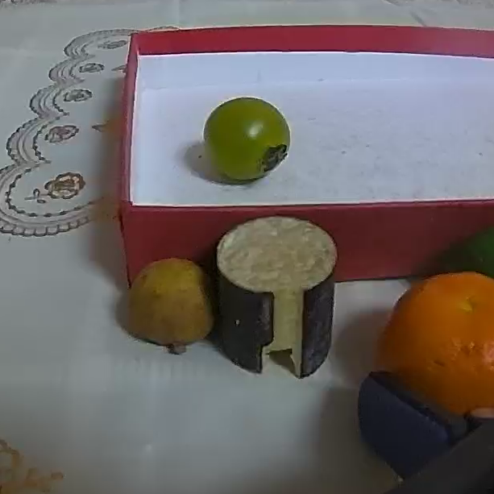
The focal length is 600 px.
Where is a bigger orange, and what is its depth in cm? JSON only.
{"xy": [458, 340], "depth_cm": 13.8}
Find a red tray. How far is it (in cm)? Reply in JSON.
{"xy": [427, 136], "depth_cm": 28.7}
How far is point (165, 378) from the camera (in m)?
0.17
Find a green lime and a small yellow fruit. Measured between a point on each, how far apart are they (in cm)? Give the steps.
Green lime: pixel (248, 136), depth ~ 23.9 cm
Small yellow fruit: pixel (172, 300), depth ~ 17.4 cm
Gap across the image ~ 6.6 cm
Depth gap = 23.9 - 17.4 = 6.5 cm
Total distance = sqrt(gap across the image**2 + depth gap**2) = sqrt(6.6**2 + 6.5**2) = 9.3 cm
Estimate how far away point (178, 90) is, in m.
0.34
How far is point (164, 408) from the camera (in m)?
0.16
